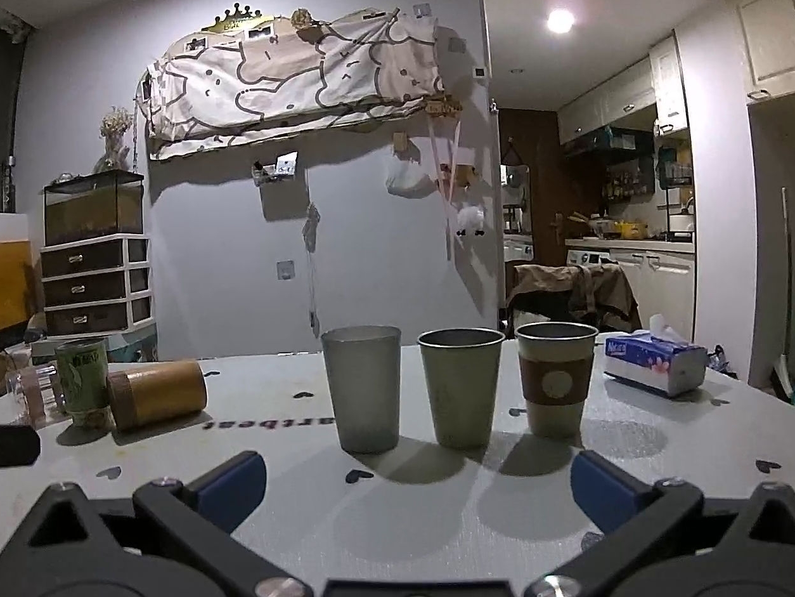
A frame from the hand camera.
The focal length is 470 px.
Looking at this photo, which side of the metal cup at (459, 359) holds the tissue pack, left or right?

right

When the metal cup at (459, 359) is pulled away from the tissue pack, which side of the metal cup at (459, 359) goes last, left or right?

right

